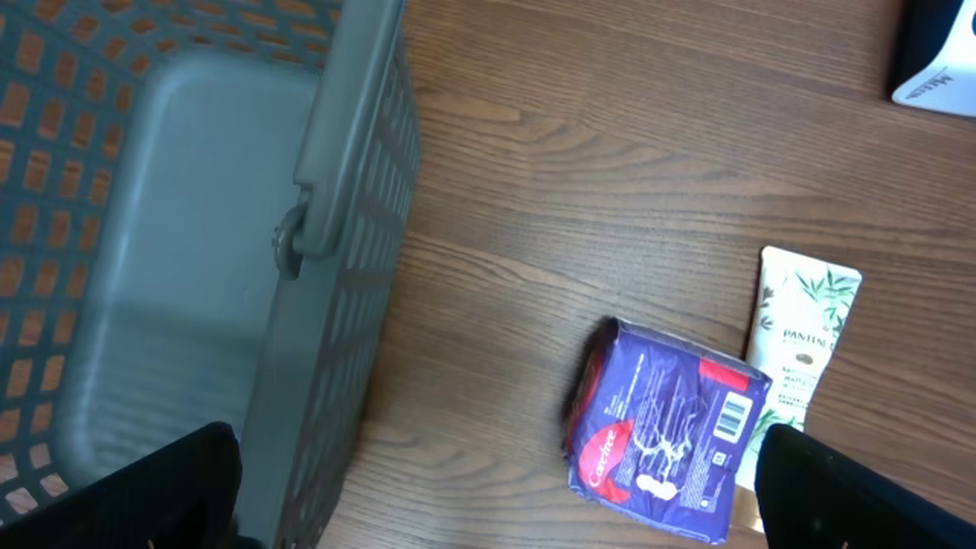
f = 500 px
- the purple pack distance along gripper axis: 20 cm
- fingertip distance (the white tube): 38 cm
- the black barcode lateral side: right
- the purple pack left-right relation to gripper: right
